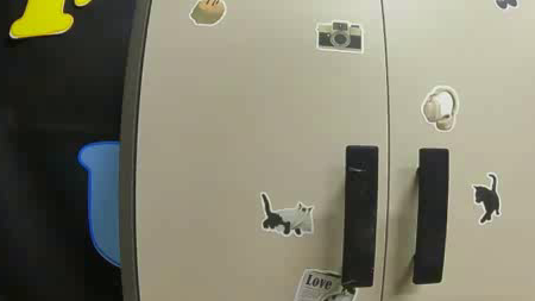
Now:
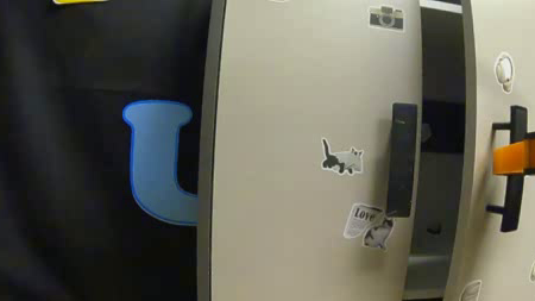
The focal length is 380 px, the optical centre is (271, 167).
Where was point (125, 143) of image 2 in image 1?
[82, 187]
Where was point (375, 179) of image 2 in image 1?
[328, 238]
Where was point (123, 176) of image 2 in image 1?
[81, 221]
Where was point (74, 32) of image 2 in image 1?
[29, 69]
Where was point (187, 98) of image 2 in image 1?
hidden
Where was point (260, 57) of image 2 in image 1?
[185, 94]
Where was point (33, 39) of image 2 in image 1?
out of view
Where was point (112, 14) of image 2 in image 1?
[67, 49]
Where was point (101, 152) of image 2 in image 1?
[58, 196]
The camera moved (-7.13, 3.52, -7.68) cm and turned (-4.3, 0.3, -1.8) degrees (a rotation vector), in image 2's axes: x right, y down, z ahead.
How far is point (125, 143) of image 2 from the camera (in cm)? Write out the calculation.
Match in image 1: (82, 187)
Lens distortion: too large to triangulate
Estimated depth ~ 77.1 cm
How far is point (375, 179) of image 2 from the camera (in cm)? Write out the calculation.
Match in image 1: (328, 238)
Lens distortion: too large to triangulate
Estimated depth ~ 44.4 cm
